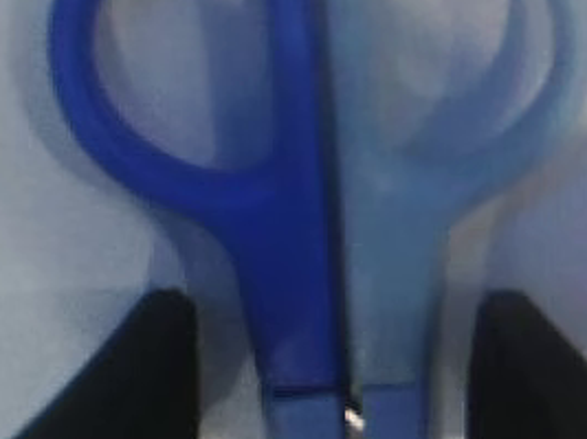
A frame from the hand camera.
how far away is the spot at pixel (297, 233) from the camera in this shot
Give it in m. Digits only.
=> 0.106
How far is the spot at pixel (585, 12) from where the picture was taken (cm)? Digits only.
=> 9.9
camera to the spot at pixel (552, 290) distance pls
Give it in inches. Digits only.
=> 4.5
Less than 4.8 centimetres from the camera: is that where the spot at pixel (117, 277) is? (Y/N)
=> N
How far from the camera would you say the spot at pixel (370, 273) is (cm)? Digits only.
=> 10.9
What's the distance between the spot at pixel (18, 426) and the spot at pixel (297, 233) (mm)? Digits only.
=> 36
